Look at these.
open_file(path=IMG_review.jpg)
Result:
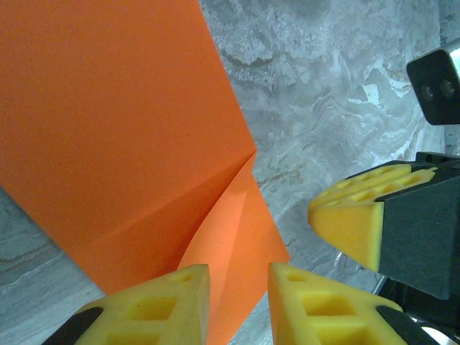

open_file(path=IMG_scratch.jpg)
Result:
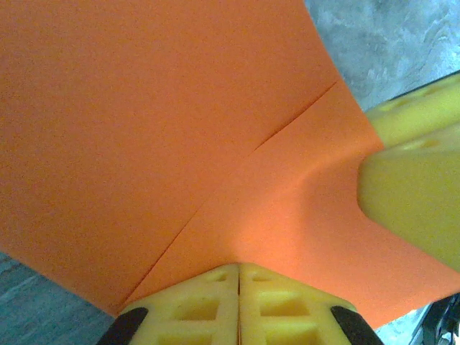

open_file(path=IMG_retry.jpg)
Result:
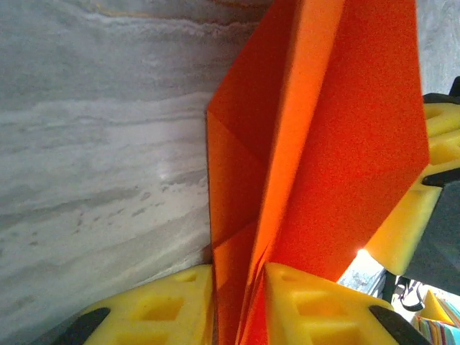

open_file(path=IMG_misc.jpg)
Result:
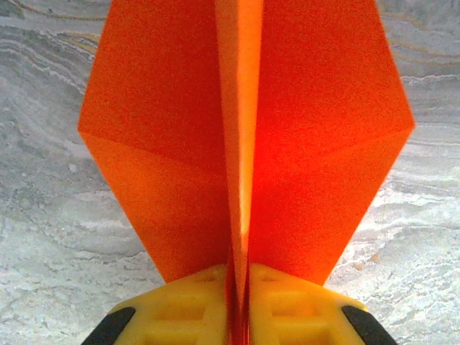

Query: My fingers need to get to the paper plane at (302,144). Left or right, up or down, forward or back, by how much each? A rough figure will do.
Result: right by 16 mm / up by 47 mm / back by 0 mm
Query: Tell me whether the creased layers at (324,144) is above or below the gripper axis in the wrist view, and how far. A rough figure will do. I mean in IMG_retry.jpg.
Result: up by 44 mm
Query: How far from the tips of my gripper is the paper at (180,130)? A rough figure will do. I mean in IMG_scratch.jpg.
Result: around 53 mm
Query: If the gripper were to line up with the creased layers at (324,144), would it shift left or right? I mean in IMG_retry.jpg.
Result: right
